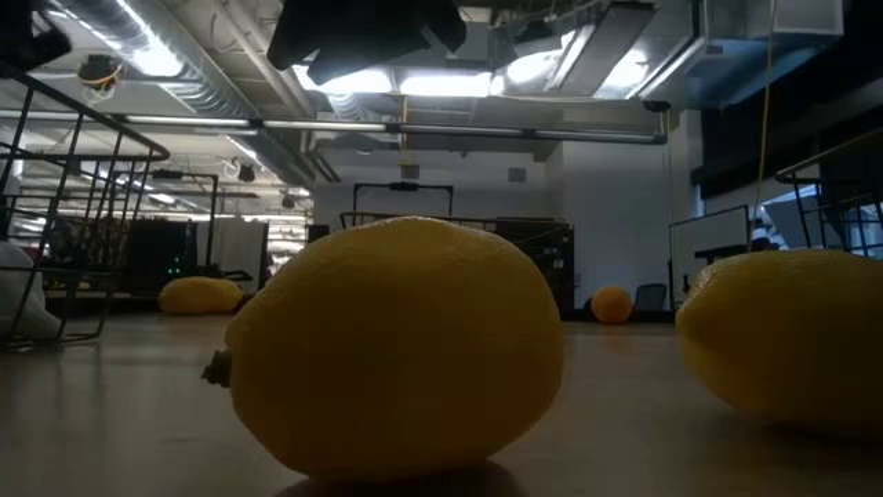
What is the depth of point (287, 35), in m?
0.24
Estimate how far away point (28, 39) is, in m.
0.33
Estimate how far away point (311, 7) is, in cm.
23.0
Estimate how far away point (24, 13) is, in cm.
30.2
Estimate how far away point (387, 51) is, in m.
0.28
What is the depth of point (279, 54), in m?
0.25
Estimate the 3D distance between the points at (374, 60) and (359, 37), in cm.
1.6
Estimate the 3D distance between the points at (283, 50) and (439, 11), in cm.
12.8
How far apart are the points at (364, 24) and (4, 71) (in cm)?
26.8
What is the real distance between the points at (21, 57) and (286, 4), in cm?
23.7
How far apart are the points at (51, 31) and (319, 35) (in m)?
0.23
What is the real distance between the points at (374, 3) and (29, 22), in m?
0.28
